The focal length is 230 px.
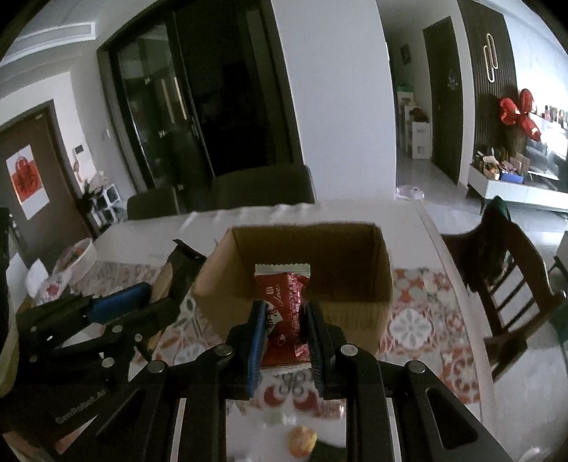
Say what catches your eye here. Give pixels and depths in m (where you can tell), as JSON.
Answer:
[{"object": "wooden chair", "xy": [502, 287]}, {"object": "white table", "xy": [475, 411]}, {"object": "white bowl", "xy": [75, 255]}, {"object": "red snack packet", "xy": [282, 309], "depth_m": 0.110}]

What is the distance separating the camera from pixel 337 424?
20.8 centimetres

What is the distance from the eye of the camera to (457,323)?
0.279 meters

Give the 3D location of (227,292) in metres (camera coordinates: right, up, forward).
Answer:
(-0.088, -0.094, 0.335)

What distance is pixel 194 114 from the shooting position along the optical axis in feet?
4.655

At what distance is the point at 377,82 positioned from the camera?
3.341ft

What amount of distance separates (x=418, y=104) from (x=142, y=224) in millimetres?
3988

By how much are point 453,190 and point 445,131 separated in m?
0.866

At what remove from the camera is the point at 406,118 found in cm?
287.8

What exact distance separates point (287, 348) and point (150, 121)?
81.12 inches

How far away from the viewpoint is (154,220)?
872 millimetres

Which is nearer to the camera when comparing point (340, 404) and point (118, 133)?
point (340, 404)

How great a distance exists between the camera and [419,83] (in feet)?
8.407

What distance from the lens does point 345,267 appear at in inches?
13.88

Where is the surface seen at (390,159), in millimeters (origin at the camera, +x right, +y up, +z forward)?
(668, 460, 1270)

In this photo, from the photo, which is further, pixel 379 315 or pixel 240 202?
pixel 240 202

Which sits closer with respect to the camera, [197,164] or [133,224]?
[133,224]

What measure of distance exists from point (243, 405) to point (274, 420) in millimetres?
51
